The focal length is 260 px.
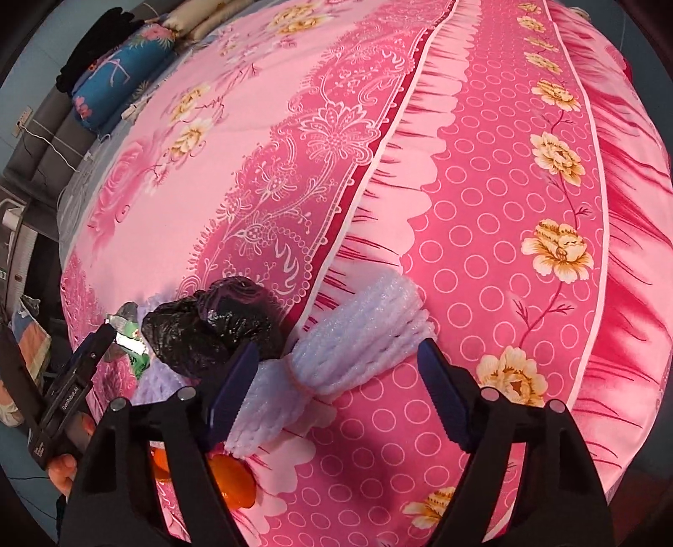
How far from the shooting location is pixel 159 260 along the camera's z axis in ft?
0.777

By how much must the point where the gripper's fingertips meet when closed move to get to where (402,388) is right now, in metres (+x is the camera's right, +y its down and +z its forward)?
(0.035, 0.027, 0.001)

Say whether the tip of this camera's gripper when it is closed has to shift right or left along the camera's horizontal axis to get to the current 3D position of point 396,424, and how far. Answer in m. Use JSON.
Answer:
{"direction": "right", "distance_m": 0.031}

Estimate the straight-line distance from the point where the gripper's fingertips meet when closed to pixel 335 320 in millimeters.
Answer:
15

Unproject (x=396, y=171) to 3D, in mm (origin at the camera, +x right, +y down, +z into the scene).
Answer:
(41, -72, 169)

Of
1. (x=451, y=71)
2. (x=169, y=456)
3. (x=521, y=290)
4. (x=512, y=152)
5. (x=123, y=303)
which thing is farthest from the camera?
(x=123, y=303)

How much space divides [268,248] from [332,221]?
5.2 cm

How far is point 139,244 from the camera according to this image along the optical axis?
26.5cm

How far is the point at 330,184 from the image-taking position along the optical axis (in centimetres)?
18.5

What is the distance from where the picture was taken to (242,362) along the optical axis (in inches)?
3.69

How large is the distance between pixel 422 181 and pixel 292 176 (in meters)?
0.105

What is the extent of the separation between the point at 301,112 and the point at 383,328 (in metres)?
0.224

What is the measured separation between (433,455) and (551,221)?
160 millimetres

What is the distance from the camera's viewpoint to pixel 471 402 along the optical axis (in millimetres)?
67

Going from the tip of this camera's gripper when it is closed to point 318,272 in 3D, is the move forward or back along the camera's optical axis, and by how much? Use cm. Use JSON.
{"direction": "forward", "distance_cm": 3.8}

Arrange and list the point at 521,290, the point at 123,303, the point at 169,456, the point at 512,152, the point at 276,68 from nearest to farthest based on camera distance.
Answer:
the point at 169,456 → the point at 521,290 → the point at 512,152 → the point at 123,303 → the point at 276,68

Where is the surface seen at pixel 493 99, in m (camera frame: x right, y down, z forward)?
(0.135, -0.151, 0.156)

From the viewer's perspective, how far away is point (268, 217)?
0.197 m

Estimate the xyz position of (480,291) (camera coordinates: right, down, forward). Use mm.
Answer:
(81, 10, 131)

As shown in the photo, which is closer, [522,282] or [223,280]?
[522,282]

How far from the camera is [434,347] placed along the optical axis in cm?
9.7

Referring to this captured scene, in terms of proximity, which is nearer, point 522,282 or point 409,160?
point 522,282

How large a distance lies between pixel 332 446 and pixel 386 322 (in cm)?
8.7

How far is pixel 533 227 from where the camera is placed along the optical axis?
12.7 cm

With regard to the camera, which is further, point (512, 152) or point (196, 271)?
point (196, 271)

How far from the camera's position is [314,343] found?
12.3cm

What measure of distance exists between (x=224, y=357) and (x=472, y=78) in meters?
0.302
